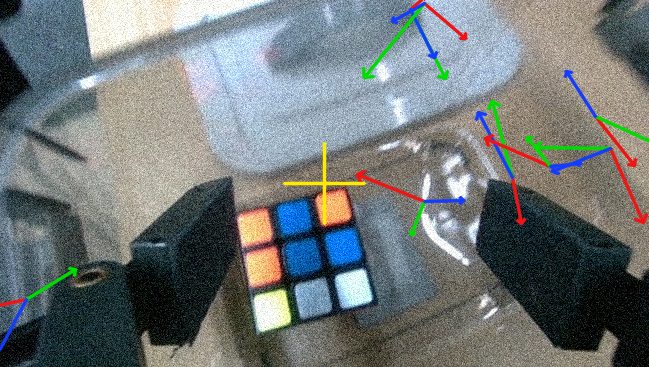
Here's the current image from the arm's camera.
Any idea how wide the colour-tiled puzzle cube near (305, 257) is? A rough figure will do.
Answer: roughly 6 centimetres
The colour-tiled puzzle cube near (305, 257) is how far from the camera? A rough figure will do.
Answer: roughly 16 centimetres
